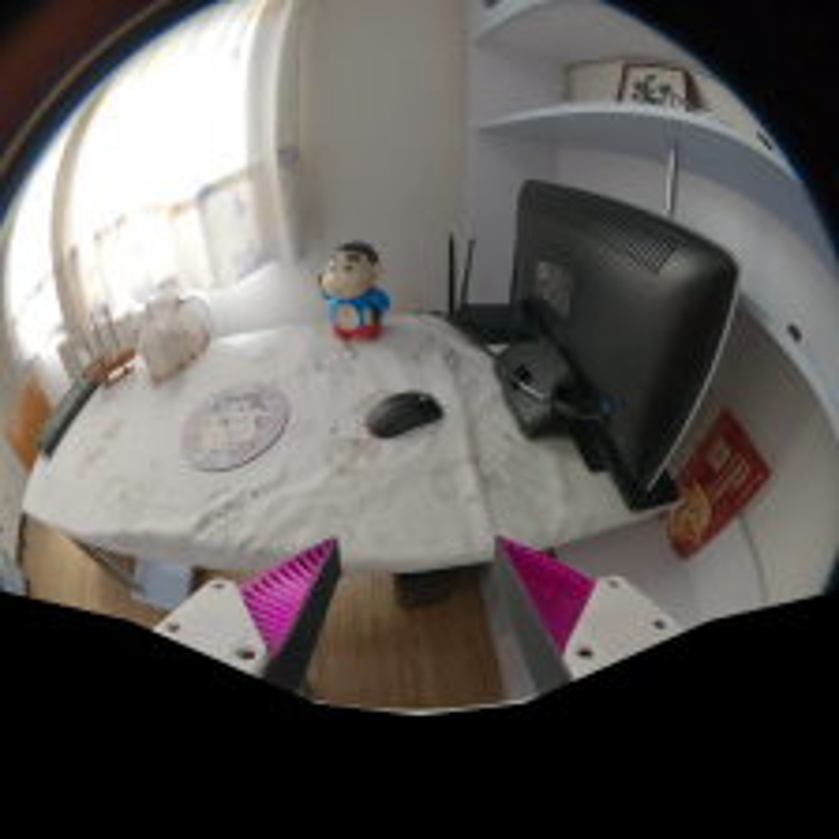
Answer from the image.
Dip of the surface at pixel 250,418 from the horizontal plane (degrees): 2
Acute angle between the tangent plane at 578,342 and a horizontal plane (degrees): 72
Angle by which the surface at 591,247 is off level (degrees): 85
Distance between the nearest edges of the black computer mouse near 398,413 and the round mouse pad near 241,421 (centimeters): 14.9
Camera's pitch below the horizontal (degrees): 44
